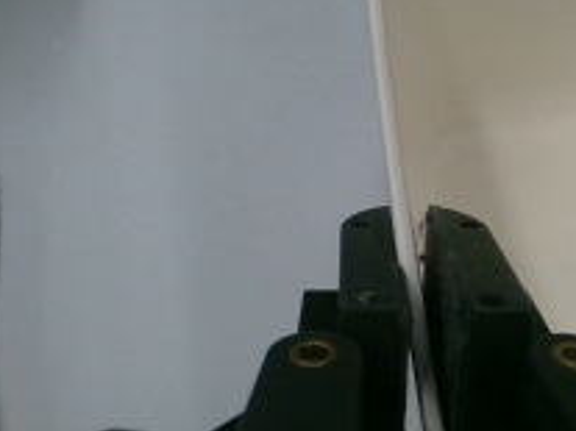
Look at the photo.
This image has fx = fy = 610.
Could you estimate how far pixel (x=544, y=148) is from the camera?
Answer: 9.4 inches
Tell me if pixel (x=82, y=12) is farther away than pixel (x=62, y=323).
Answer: yes
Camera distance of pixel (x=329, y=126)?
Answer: 10.2 inches
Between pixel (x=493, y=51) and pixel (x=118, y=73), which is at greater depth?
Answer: pixel (x=118, y=73)
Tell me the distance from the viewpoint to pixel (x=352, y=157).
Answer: 9.9 inches
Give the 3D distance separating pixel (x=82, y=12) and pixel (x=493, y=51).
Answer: 7.7 inches
